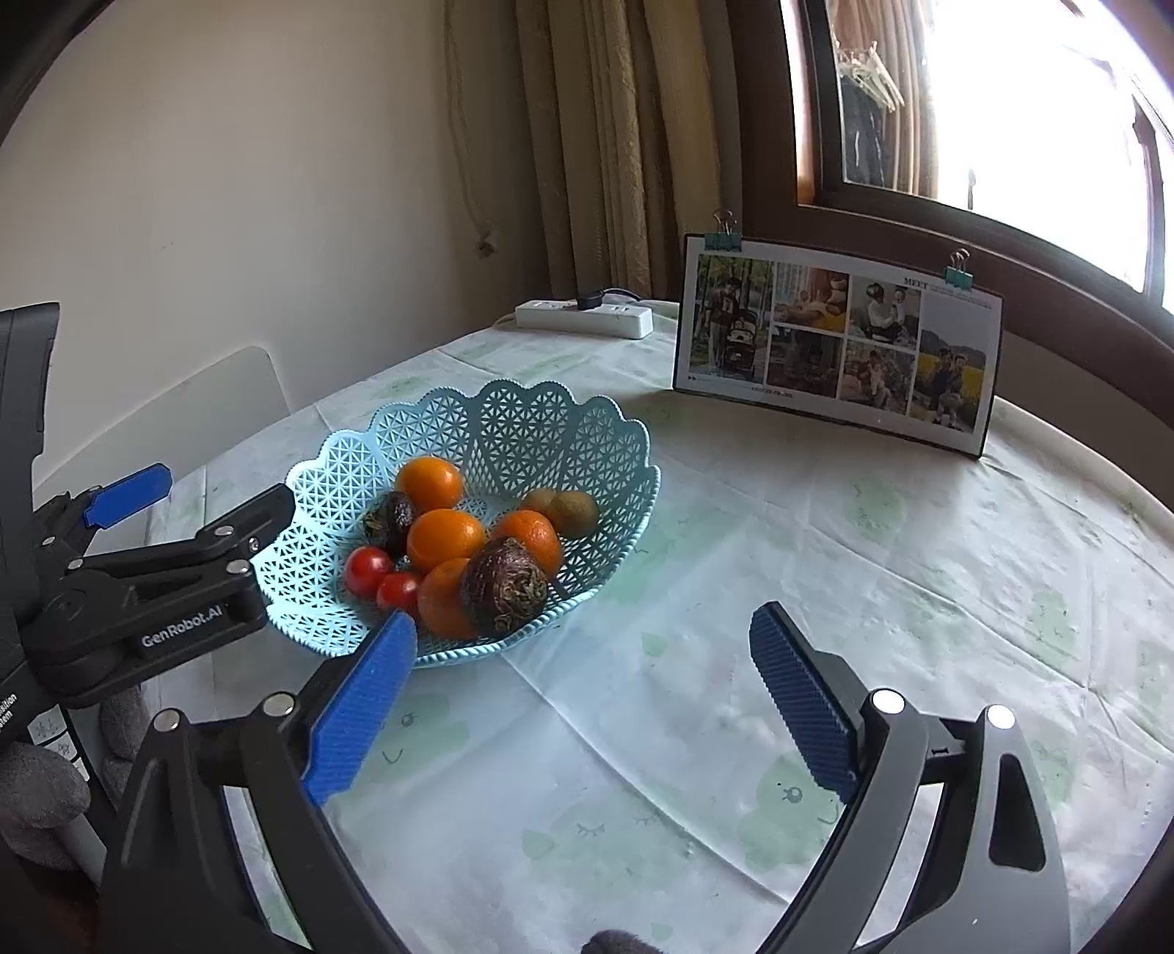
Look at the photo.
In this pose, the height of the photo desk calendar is 12.4cm.
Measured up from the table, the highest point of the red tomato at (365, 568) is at 3.2cm.
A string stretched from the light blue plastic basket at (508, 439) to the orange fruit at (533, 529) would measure 11.3cm.
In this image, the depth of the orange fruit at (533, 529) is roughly 20.7cm.
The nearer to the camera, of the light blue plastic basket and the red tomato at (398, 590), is the red tomato.
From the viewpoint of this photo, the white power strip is 51.1cm away.
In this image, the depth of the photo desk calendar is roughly 29.5cm.
